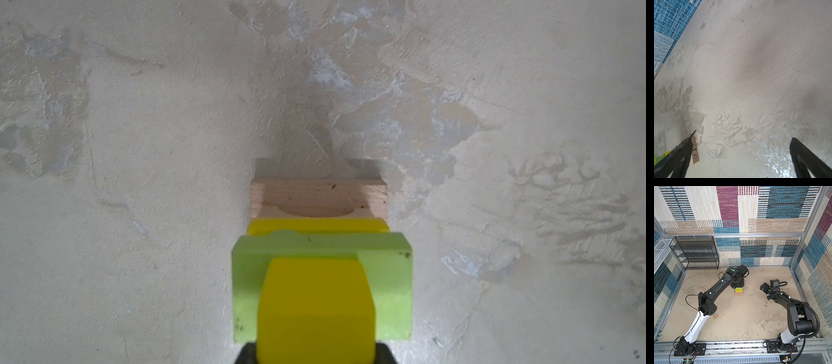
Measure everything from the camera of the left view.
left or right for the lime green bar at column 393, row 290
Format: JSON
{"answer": "right"}

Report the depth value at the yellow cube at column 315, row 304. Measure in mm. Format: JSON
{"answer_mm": 86}

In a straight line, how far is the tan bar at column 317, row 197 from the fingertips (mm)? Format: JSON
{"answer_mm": 97}

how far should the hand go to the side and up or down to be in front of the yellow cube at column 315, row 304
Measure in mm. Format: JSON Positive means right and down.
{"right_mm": 1, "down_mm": -13}

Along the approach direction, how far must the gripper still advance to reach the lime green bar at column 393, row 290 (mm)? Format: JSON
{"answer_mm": 20}

